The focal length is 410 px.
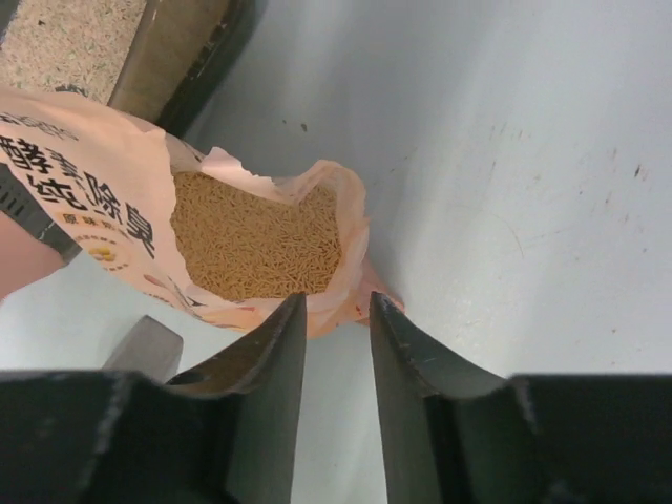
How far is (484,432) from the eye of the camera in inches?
1.57

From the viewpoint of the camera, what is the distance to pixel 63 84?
0.417m

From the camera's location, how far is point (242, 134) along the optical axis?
0.385 meters

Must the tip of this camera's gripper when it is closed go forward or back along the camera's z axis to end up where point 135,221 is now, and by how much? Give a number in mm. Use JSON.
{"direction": "forward", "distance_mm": 44}

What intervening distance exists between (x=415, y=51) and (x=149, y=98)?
218mm

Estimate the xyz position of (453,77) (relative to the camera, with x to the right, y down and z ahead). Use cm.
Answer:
(9.3, -14.7, 33.9)

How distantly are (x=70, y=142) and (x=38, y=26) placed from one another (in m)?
0.375

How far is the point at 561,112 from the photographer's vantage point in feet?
1.062

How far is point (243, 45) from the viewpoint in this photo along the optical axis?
37.2 cm

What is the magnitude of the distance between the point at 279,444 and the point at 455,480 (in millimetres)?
43

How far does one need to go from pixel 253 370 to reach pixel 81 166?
163 millimetres

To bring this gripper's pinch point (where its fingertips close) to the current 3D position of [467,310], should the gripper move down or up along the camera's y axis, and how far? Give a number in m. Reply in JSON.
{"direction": "down", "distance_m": 0.032}

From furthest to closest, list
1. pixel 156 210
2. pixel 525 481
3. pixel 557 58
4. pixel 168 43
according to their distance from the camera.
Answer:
pixel 557 58, pixel 168 43, pixel 156 210, pixel 525 481

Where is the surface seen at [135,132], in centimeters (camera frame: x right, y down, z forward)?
(-6.7, -4.0, 13.3)

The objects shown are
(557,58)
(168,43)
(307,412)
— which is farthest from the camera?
(307,412)

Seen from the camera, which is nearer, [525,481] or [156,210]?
[525,481]

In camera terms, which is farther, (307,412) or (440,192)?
(307,412)

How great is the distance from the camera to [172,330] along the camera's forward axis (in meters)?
0.424

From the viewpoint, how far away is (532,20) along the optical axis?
321 millimetres

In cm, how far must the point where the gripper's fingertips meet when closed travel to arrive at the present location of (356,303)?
19.5

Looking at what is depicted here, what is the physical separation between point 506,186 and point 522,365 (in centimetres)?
15.4

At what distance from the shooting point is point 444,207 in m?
0.351

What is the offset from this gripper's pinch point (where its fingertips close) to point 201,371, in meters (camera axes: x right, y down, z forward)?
(-0.025, 0.005, -0.071)

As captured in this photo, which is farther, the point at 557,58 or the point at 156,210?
the point at 557,58

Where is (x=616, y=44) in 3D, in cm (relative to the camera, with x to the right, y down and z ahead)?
(21.1, -16.0, 31.0)

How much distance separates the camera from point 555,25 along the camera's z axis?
12.51 inches

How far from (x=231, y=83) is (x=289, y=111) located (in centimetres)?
6.4
